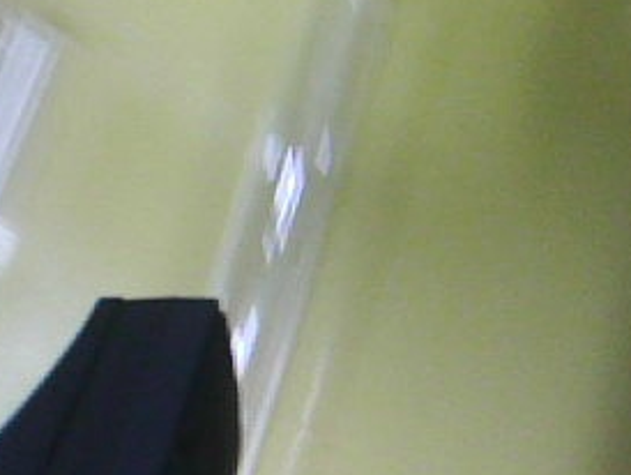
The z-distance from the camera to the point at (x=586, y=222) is 8 inches.
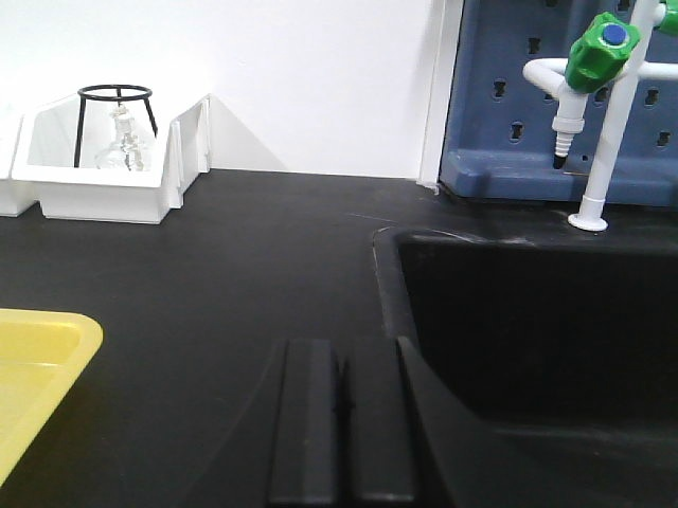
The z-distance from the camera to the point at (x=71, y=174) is 22 inches.
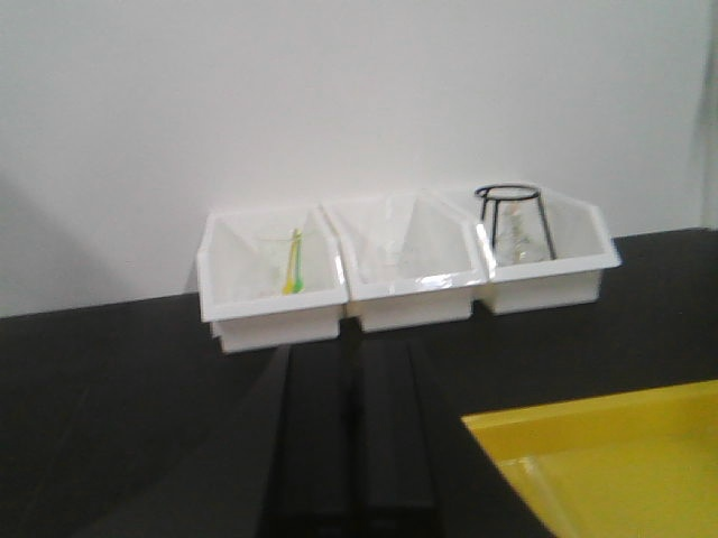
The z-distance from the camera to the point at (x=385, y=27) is 29 inches.
